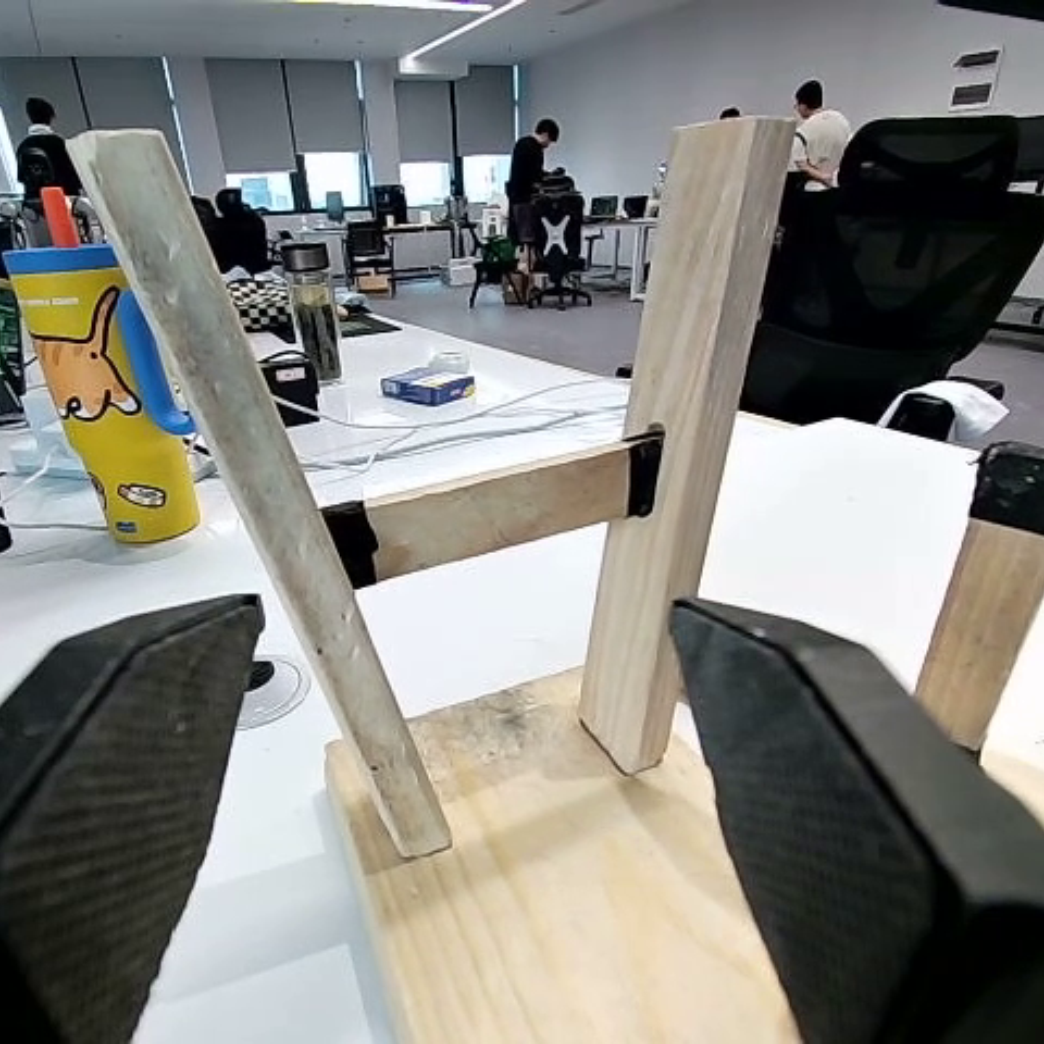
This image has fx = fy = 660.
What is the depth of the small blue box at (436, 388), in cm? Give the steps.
Actual size ≈ 12.0 cm
Edges: (384, 380), (472, 394)
Size in the image = √((472 − 384)² + (394 − 380)²) = 89 px
Distance from the camera = focal length × actual size ÷ size in the image = 660 × 12.0 ÷ 89 = 89.0 cm
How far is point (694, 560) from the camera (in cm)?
22.9
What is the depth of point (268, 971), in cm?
21.4
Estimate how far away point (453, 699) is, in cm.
32.8
